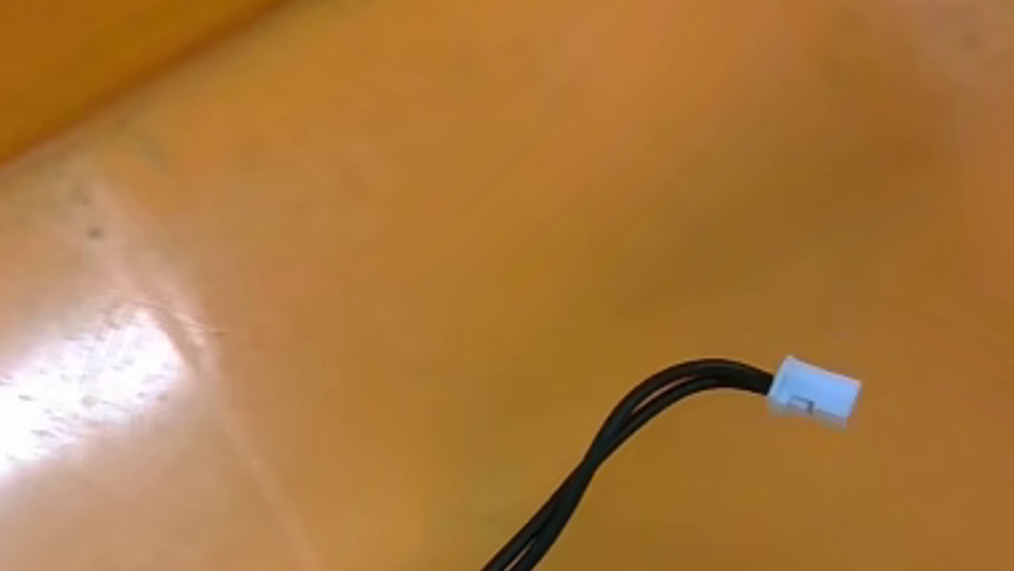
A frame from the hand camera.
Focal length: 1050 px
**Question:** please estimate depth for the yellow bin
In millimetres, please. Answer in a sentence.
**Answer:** The distance from the camera to the yellow bin is 159 mm.

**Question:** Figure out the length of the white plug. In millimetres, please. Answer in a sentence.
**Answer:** The length of the white plug is about 13 mm.

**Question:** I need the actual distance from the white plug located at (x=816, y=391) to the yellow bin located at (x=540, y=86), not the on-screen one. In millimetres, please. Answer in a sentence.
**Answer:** Taking depth into account, the white plug and the yellow bin are 63 mm apart.

